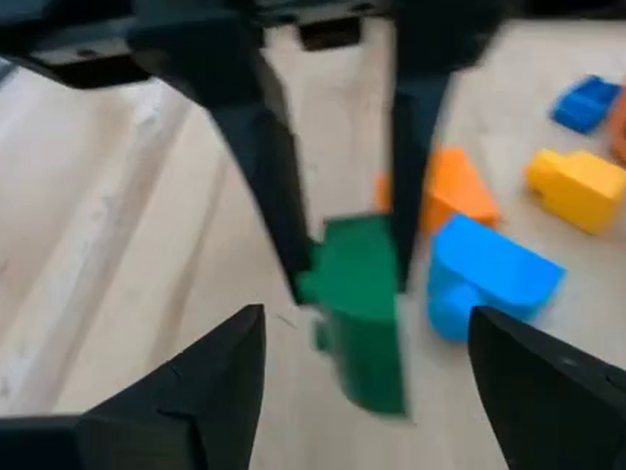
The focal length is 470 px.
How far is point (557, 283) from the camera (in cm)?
22.9
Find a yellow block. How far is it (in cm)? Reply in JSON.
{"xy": [581, 183], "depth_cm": 27.5}
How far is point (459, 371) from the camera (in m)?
0.23
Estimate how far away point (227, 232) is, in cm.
29.5
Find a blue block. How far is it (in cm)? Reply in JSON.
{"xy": [487, 271], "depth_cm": 23.0}
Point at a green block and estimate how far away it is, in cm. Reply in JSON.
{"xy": [350, 283], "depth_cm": 11.3}
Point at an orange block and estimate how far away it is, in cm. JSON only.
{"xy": [458, 192], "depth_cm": 27.3}
